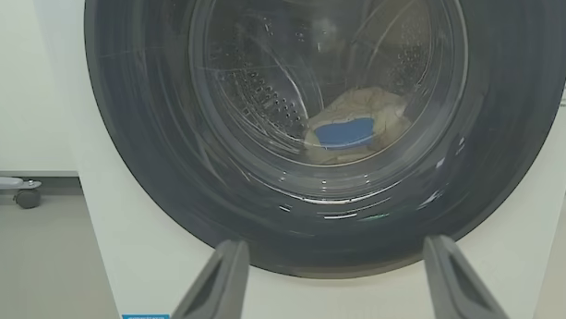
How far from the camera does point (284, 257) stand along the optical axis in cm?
51.1

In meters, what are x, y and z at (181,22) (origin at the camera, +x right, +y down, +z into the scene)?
(-0.101, -0.137, 0.481)

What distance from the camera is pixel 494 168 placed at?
0.463m

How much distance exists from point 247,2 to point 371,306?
40.3 cm

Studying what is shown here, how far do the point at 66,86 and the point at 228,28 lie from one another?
18.0 centimetres

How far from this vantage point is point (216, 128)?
1.696ft

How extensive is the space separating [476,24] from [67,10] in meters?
0.405

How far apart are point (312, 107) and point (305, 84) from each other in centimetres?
2.9

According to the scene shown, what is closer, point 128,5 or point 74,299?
point 128,5

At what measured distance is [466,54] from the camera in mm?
465

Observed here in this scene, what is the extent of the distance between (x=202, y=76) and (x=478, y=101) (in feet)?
0.972

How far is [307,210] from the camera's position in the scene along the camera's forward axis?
512mm

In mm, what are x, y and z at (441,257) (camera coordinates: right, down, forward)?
(33, 21, 91)

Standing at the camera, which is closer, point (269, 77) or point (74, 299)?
point (269, 77)

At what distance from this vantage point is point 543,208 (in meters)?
0.518

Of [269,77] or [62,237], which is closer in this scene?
[269,77]

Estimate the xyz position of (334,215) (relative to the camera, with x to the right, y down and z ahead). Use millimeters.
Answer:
(60, 65, 506)

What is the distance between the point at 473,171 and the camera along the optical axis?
0.470m

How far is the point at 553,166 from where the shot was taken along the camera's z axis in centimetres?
49.8

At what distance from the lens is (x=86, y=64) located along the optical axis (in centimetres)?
48.9

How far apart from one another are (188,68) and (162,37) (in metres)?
0.042
